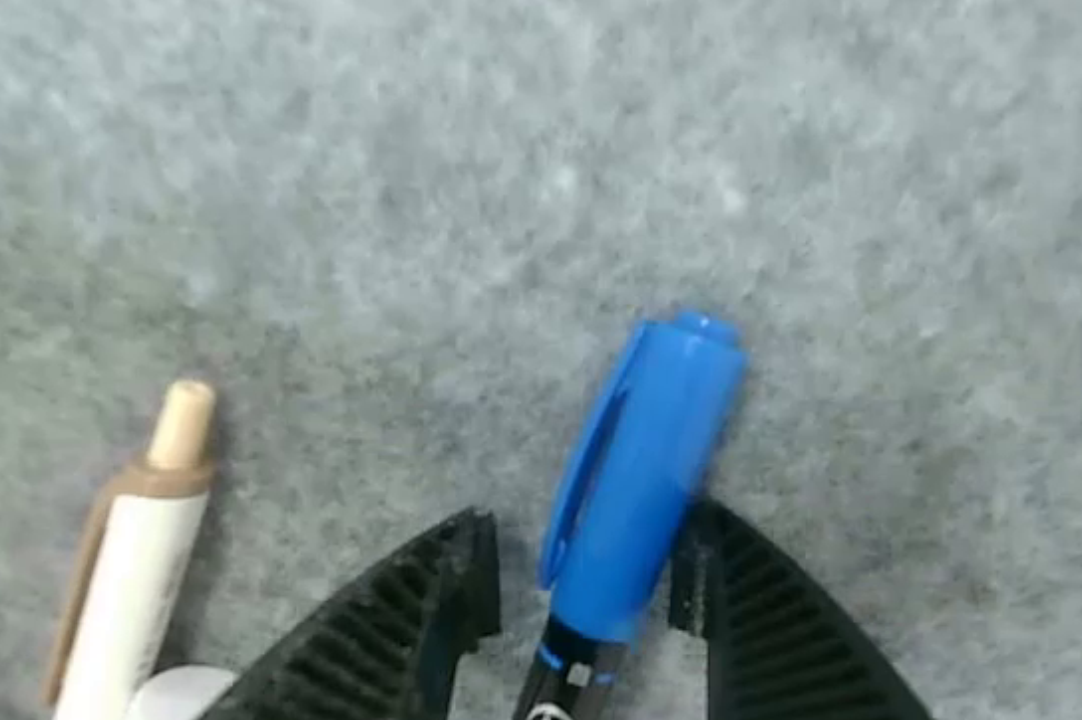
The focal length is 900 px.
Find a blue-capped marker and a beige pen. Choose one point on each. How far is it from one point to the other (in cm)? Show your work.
Blue-capped marker: pixel (647, 442), depth: about 11.2 cm
Beige pen: pixel (142, 522), depth: about 11.8 cm
Difference across the image: about 6.6 cm
Depth difference = 11.8 - 11.2 = 0.6 cm
Distance = sqrt(difference across the image^2 + depth difference^2) = sqrt(6.6^2 + 0.6^2) = 6.6 cm
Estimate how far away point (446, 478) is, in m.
0.123
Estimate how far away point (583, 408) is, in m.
0.118
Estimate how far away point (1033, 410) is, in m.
0.115
